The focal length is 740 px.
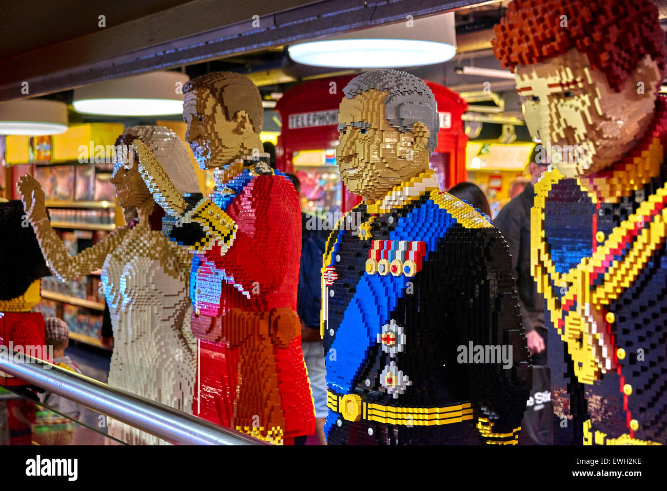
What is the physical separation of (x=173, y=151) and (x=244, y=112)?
481 millimetres

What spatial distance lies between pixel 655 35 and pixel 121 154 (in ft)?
7.05

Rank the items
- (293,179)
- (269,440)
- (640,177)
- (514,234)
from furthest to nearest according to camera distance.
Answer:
(293,179) → (514,234) → (269,440) → (640,177)

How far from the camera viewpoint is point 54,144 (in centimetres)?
891

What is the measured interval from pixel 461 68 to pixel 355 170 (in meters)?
4.33

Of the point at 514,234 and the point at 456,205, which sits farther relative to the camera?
the point at 514,234

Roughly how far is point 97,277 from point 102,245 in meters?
5.27

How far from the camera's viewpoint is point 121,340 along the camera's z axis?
3.03 metres

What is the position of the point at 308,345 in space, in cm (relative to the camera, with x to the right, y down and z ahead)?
(-14, 56, 414)

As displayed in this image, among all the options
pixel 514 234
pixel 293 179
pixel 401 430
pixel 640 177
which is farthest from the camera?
pixel 293 179

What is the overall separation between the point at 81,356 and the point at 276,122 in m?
3.71

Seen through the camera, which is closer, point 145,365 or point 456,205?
point 456,205

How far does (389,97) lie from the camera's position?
1.94 m

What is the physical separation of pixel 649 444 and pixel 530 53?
0.73 metres

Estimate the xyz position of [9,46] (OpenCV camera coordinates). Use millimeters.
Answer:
(-1576, -968, 3619)

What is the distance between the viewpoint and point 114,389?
6.10ft

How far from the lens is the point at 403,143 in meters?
1.94

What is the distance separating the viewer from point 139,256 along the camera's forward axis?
9.57 ft

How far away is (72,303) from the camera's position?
8.52 metres

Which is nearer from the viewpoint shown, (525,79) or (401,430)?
(525,79)

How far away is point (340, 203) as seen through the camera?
279 inches

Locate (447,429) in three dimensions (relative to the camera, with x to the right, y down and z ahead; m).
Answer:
(0.28, 0.46, 1.86)

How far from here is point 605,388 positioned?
4.60 feet
